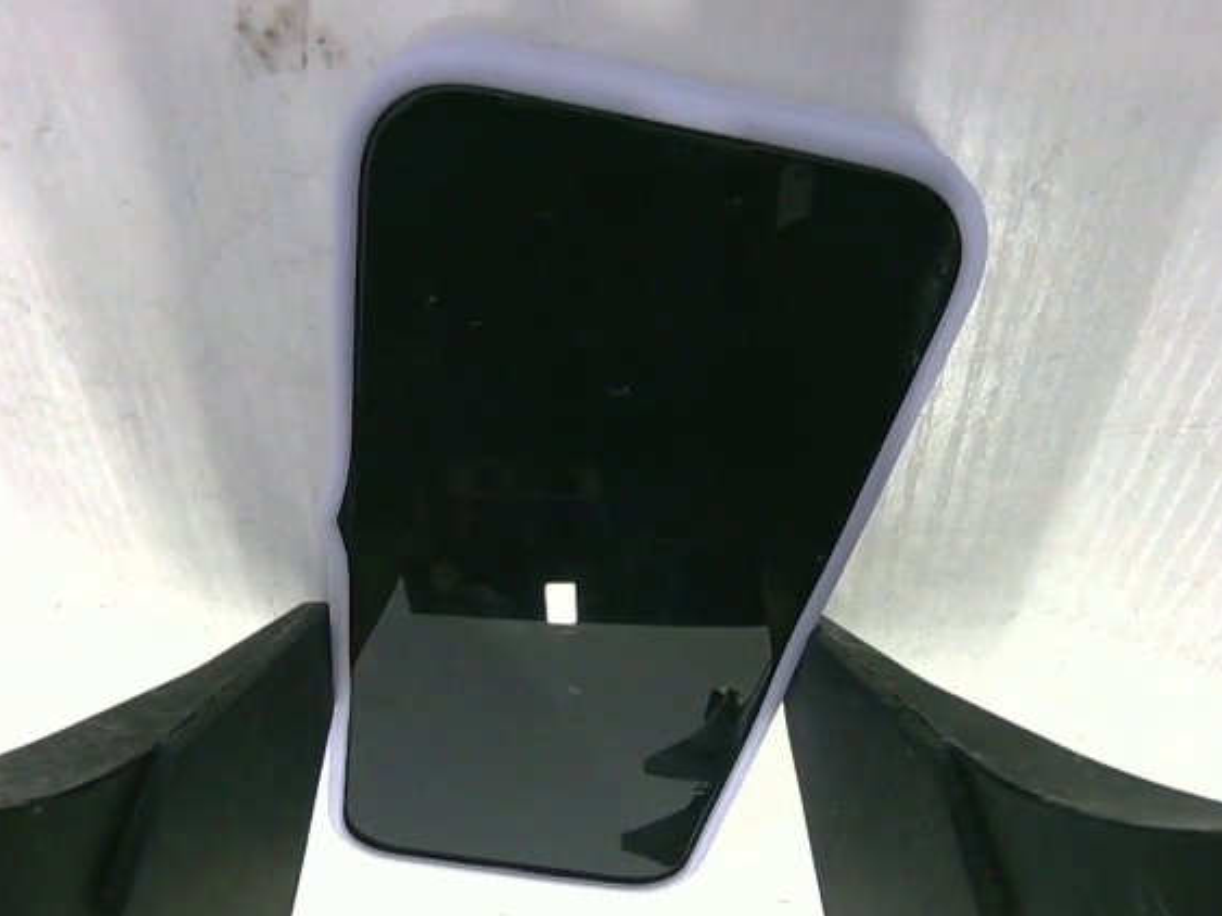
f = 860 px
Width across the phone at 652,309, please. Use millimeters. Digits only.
73

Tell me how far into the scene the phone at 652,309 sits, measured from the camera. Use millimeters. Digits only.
104

